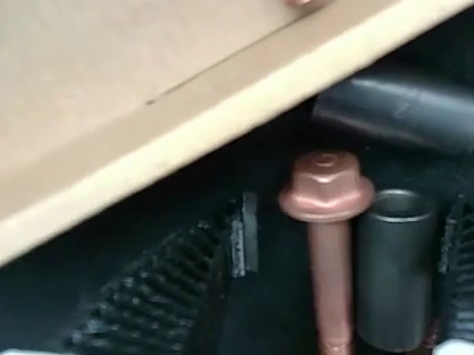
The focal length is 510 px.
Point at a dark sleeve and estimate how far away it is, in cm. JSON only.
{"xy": [396, 264], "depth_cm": 11.4}
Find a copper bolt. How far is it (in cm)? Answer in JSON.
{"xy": [328, 209], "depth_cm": 10.5}
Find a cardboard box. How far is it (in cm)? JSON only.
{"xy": [285, 94], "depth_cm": 8.1}
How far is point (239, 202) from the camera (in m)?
0.123
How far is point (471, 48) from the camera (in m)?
0.119
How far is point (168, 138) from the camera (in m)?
0.083
